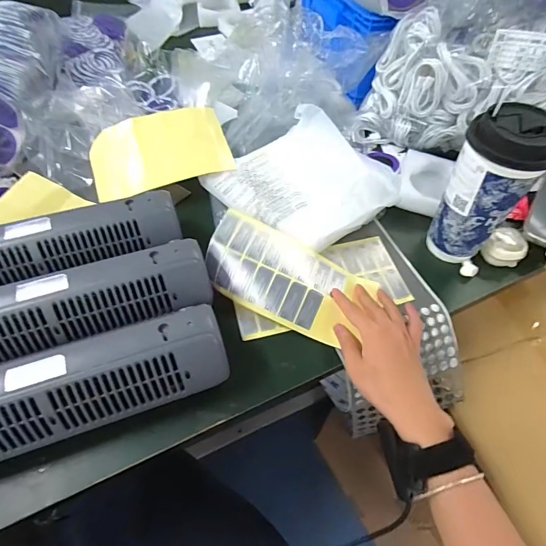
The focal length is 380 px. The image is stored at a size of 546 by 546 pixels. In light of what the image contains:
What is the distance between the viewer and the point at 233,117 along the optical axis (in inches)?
24.06

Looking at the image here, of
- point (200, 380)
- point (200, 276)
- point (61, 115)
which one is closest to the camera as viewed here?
point (200, 380)

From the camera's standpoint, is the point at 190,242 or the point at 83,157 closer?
the point at 190,242

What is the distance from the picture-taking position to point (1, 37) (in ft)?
1.870

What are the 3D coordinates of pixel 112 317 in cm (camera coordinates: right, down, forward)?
(-16.5, 4.6, 38.8)

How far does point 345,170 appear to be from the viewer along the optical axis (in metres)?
0.518

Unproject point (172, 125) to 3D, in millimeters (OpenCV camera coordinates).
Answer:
(-145, -212, 544)

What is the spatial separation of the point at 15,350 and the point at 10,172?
344 millimetres

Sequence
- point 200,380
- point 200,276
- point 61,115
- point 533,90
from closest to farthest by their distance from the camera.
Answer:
point 200,380 → point 200,276 → point 533,90 → point 61,115

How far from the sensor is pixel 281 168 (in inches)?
21.31

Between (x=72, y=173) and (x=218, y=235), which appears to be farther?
(x=72, y=173)

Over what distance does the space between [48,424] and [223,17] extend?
91.3 centimetres

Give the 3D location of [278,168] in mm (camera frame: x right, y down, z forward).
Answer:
(8, -150, 543)

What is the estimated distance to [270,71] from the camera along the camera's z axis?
2.107 ft

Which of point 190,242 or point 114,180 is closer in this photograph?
point 190,242

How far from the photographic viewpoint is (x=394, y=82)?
21.62 inches

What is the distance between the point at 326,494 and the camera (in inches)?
37.21

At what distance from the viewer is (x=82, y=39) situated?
2.356 ft

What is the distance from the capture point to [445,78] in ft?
1.625

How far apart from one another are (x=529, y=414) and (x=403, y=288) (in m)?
0.231

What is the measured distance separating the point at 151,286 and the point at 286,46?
1.593 ft

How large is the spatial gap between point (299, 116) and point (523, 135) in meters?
0.327

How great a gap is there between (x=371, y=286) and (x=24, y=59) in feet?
2.010
